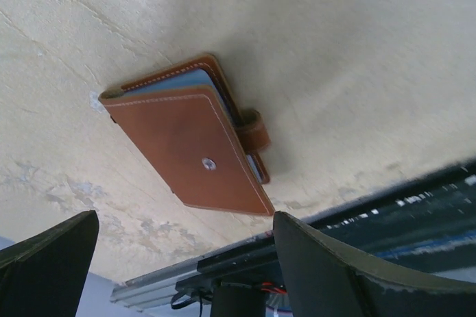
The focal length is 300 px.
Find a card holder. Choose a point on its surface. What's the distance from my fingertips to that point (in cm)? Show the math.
Where the fingertips would meet: pixel (184, 215), depth ≈ 14.8 cm
Card holder: pixel (200, 140), depth ≈ 15.7 cm
Forward = object depth - fingertip depth = 15.7 - 14.8 = 0.9 cm
Right of the fingertips ≈ 0.8 cm
Down from the fingertips ≈ -3.9 cm
Total distance = √(forward² + right² + down²) = √(0.9² + 0.8² + (-3.9)²) = 4.1 cm
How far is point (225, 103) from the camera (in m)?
0.157
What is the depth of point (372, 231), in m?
0.233
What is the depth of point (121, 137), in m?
0.206
